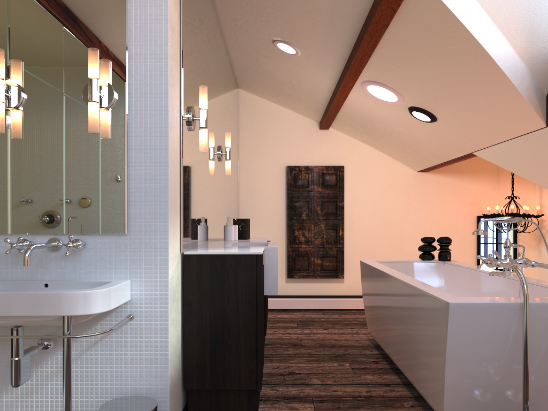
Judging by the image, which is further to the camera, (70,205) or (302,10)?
(302,10)

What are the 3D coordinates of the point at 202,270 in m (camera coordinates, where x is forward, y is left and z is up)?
(2.21, 0.34, -0.21)

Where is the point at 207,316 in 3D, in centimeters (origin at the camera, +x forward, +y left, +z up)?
(222, 31, -43)

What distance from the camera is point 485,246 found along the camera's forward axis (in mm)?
5412

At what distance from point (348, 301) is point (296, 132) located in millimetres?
1987

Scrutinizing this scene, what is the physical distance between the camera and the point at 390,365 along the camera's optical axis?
128 inches

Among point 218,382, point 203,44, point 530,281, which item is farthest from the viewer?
point 203,44

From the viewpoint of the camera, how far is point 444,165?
475cm

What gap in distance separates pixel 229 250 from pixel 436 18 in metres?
1.54

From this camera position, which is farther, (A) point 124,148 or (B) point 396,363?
(B) point 396,363

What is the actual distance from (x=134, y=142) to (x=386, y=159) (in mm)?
3953

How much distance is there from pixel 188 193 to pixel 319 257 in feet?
10.6

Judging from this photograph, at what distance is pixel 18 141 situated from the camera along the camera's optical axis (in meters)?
1.95

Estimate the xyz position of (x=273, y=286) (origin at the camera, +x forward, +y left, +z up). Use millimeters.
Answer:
(2626, 4, -341)

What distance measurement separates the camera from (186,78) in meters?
2.29

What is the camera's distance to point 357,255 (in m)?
5.43

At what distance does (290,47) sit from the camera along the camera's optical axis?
355 centimetres

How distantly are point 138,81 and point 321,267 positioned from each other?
3734 mm

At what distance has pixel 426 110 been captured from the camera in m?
3.56

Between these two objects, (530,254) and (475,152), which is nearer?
(475,152)

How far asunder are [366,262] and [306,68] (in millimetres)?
1656

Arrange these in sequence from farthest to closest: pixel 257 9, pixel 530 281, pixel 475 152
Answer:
pixel 475 152 → pixel 257 9 → pixel 530 281

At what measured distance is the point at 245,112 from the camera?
544 centimetres
